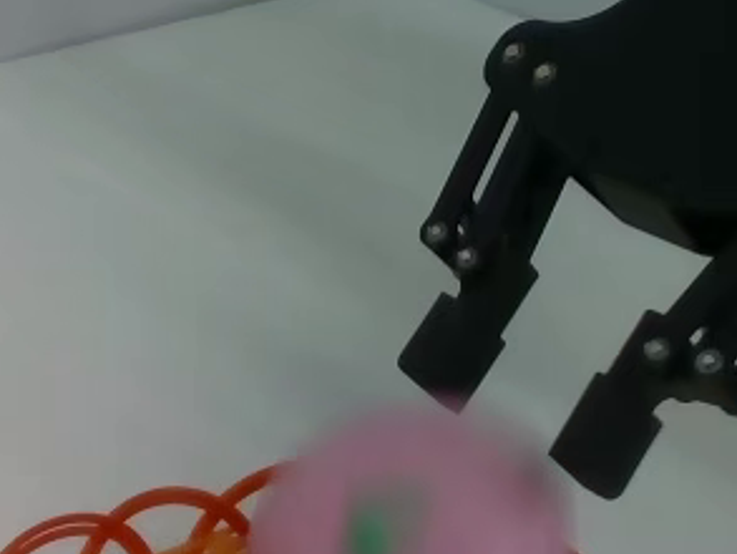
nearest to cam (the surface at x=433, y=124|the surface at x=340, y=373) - The surface at x=340, y=373.
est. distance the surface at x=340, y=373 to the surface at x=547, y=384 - 70 mm.
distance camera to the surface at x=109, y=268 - 481 mm.
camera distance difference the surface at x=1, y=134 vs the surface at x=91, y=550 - 241 mm.
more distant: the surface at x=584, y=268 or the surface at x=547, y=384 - The surface at x=584, y=268.
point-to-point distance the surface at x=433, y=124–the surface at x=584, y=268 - 128 mm.
